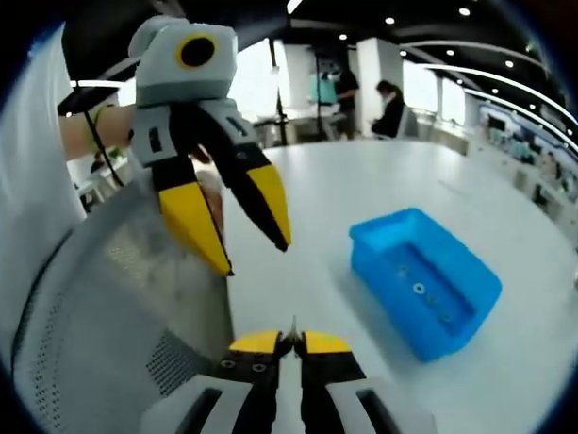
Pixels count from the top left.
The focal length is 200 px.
Q1. Quick one: depth of the spot at (196, 247)?
A1. 8.0 centimetres.

Q2. Which is at less depth: the spot at (147, 244) or the spot at (423, 208)?
A2. The spot at (147, 244).

Q3. From this vantage point, how far off is the spot at (198, 85)?
A3. 11.2 centimetres.

Q4. The spot at (325, 130) — depth?
A4. 231.1 centimetres.

Q5. Depth check: is the spot at (199, 79) in front of the spot at (456, 235) from the camera's point of view? Write 1 for yes and 0 for no.
A5. 1

